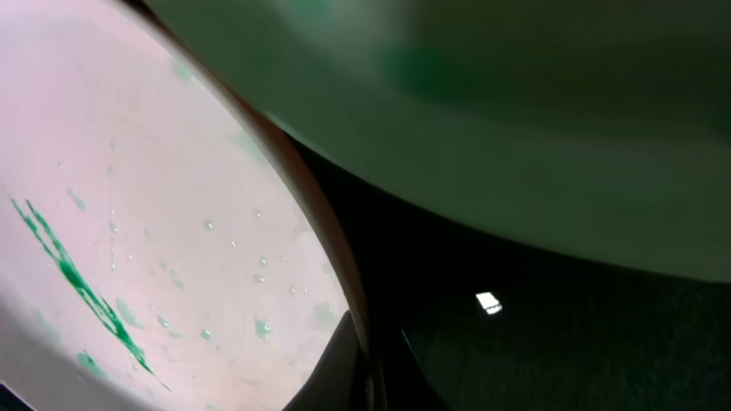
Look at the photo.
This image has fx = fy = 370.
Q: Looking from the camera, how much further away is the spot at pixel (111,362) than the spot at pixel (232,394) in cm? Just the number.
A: 2.5
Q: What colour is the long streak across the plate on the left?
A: The long streak is green.
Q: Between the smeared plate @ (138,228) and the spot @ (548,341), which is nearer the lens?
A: spot @ (548,341)
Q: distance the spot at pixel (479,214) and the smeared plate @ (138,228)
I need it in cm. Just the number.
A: 10.5
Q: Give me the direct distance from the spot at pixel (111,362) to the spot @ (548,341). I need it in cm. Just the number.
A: 17.8
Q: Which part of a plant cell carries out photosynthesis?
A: The chloroplast
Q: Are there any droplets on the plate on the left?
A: Yes, there are small clear droplets scattered on it.
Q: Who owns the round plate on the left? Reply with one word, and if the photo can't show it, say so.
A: Unknown
